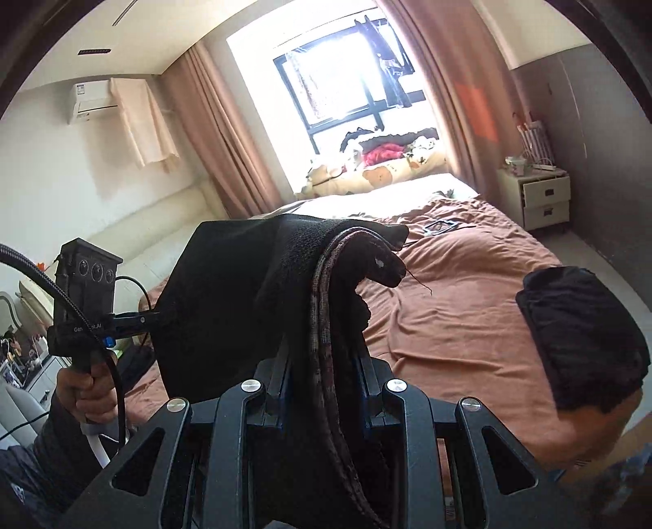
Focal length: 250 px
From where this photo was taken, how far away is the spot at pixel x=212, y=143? 1562 mm.
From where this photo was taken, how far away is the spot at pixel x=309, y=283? 104 mm.
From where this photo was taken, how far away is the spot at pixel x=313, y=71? 1571 mm.
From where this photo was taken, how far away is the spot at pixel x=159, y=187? 1300 mm.
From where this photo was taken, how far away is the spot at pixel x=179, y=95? 1326 mm.
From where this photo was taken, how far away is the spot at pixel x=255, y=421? 67 mm.
